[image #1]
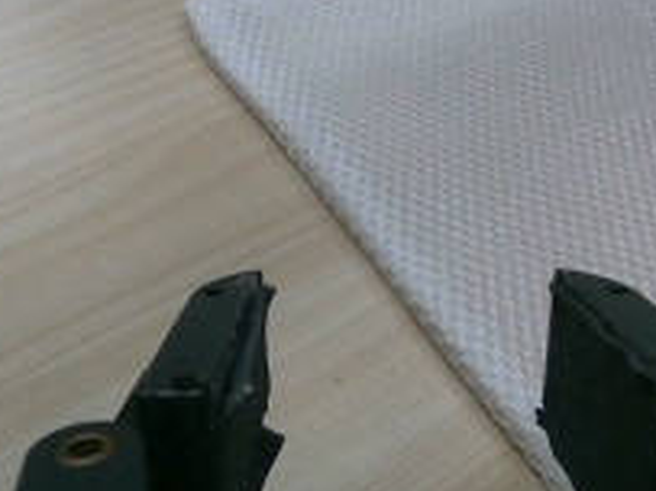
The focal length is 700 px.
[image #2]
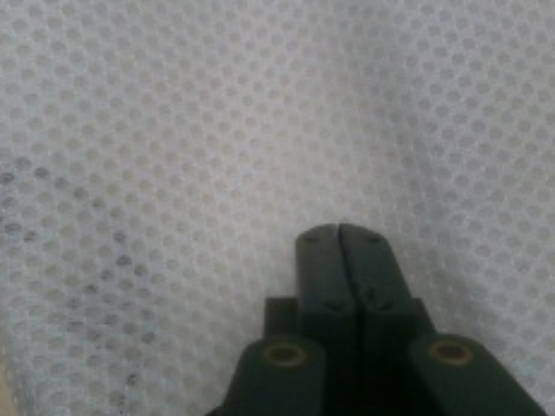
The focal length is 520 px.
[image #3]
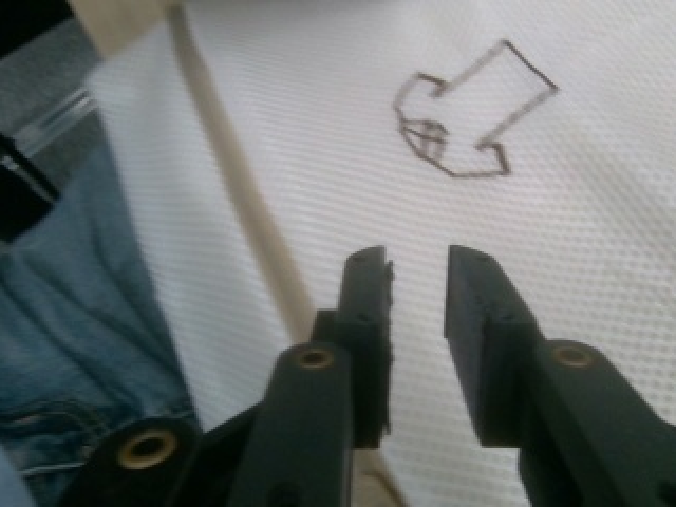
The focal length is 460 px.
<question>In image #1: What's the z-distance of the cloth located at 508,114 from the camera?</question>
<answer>21.1 centimeters.</answer>
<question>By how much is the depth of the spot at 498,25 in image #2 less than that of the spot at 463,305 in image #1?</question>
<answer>3.9 centimeters.</answer>
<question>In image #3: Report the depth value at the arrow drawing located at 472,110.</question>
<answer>19.4 centimeters.</answer>
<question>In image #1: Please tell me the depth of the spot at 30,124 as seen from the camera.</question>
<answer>19.8 centimeters.</answer>
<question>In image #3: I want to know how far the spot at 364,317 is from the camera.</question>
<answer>8.0 centimeters.</answer>
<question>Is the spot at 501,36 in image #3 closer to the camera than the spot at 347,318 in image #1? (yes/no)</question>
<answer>No.</answer>
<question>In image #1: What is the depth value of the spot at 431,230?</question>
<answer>18.2 centimeters.</answer>
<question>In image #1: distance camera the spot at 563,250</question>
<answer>18.3 centimeters.</answer>
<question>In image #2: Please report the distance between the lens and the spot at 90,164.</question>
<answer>9.8 centimeters.</answer>
